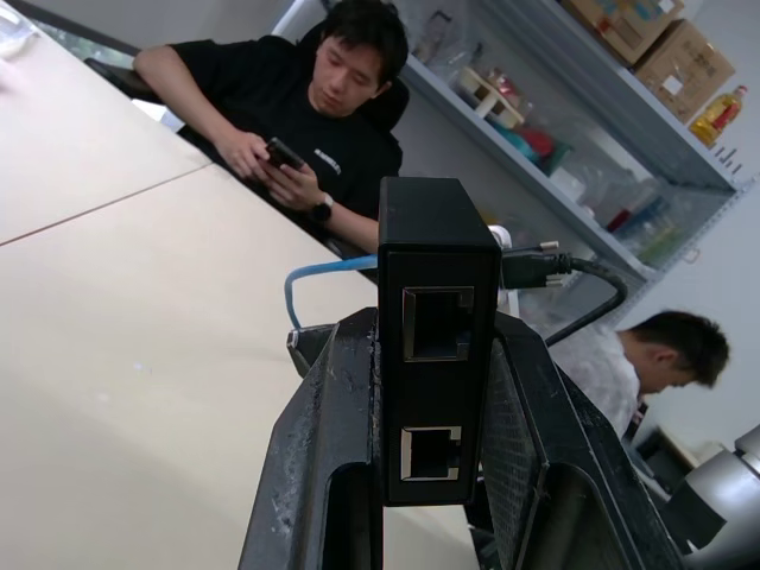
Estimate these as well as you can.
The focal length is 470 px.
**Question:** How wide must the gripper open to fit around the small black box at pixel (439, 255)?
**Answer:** Probably around 1.9 centimetres.

